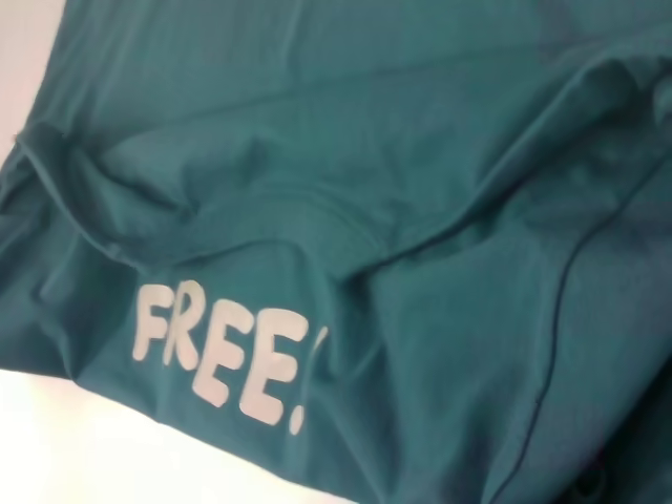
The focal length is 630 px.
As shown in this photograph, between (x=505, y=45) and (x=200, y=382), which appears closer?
(x=505, y=45)

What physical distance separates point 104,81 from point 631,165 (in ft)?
1.225

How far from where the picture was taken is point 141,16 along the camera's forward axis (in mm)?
440

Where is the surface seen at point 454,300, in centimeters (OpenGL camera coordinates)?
(4.3, -1.8, -24.5)

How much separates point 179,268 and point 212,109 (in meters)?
0.094

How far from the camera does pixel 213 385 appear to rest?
13.27 inches

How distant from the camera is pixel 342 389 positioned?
0.874 ft

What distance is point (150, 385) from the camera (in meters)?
0.377

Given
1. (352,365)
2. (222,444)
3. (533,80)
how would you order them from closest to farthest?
(533,80) → (352,365) → (222,444)

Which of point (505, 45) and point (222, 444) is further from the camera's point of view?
point (222, 444)

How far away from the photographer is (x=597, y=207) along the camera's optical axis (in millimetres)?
221

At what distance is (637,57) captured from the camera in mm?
212

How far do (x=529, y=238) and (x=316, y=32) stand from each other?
0.161 metres

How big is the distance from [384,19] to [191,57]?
153 millimetres

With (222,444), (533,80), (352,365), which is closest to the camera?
(533,80)

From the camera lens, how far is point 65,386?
1.487 ft

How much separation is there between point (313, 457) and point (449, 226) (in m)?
0.118

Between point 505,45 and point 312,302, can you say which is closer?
point 505,45

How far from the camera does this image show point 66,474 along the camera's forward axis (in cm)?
43.5

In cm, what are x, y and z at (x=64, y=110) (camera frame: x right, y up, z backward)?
(-20.6, 10.7, -47.6)

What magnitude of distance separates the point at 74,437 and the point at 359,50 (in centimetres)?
32.1

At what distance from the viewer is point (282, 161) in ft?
1.059

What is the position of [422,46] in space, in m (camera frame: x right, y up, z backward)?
(0.034, 0.089, -0.274)
